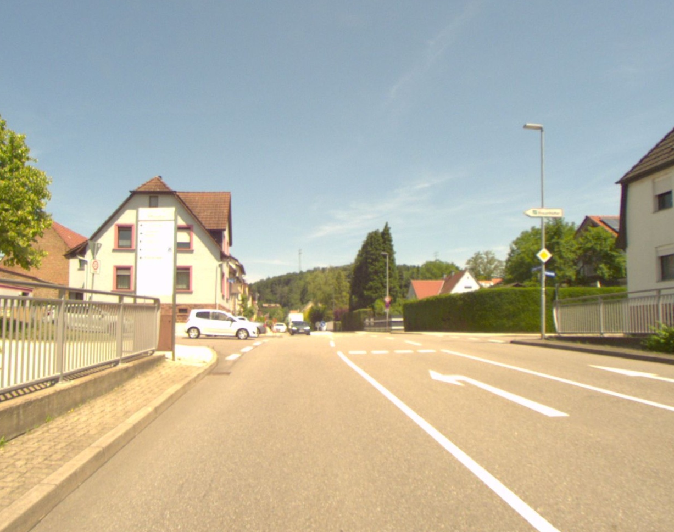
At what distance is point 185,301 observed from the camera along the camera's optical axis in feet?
107

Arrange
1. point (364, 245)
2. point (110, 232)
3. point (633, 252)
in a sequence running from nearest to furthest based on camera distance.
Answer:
point (633, 252)
point (110, 232)
point (364, 245)

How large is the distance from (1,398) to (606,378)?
10959mm

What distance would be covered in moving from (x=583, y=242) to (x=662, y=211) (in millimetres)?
14200

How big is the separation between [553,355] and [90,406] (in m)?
13.4

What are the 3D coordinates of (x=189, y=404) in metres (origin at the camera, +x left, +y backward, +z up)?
(2.56, -8.10, -2.36)

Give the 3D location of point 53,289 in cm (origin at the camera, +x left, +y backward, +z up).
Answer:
(2514, -4120, -206)

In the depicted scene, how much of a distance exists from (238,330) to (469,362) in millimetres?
13238

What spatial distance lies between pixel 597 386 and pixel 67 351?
906 centimetres

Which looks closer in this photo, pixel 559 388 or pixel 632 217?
pixel 559 388

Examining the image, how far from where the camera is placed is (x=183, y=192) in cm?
3777

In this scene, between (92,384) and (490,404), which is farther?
(490,404)

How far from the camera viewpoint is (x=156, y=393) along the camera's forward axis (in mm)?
8236

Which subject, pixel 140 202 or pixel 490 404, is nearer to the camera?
pixel 490 404

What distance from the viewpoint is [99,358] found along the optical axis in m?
7.45

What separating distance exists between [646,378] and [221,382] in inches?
347

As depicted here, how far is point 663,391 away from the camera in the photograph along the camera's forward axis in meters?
9.18

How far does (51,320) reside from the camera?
5969mm

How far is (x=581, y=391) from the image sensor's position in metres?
9.23

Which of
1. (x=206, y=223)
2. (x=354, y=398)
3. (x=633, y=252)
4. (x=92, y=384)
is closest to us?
(x=92, y=384)

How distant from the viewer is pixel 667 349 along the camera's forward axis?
43.8ft

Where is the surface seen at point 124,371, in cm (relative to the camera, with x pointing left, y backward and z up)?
(388, -850, -191)

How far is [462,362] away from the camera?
13894 mm
